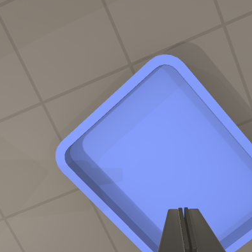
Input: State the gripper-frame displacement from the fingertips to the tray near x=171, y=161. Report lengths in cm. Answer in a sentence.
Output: My fingers reach the tray once I move 0.1 centimeters left, 0.4 centimeters up and 5.6 centimeters forward.
